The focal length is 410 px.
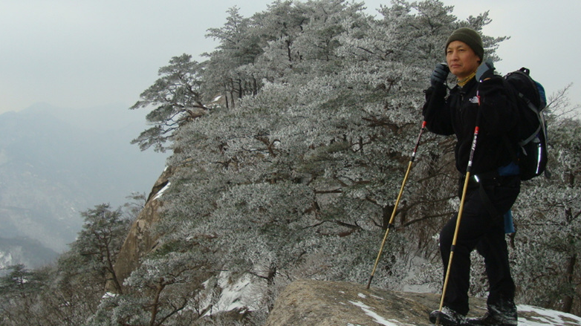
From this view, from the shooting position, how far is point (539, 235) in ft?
27.2

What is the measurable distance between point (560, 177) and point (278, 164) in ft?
23.4

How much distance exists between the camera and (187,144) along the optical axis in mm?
15245

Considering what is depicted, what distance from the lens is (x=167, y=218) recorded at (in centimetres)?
1516

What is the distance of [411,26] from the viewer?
11130 mm

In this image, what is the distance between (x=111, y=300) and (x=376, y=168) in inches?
432

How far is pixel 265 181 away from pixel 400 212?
400 centimetres

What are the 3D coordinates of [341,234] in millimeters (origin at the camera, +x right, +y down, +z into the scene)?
(1407, 1967, 11412)

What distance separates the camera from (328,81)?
10.4 m

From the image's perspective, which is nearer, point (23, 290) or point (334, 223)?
point (334, 223)

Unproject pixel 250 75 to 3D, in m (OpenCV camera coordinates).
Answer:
(-2.25, -4.97, 23.32)

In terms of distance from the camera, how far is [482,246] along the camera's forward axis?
3.34 m

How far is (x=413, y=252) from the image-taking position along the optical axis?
49.3 feet

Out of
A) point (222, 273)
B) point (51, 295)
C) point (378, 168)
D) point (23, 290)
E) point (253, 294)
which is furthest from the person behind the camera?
point (23, 290)

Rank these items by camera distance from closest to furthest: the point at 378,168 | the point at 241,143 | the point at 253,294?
1. the point at 378,168
2. the point at 241,143
3. the point at 253,294

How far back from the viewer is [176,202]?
1448 centimetres

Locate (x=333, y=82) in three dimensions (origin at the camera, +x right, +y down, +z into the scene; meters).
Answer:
(1.08, -2.04, 10.41)

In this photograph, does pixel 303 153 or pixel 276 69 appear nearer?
pixel 303 153

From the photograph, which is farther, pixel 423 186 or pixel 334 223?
pixel 423 186

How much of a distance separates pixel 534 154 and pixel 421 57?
825cm

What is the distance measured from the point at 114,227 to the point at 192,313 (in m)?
11.9

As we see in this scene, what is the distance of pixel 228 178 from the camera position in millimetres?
13397

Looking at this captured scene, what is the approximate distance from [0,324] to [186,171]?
19.2 m
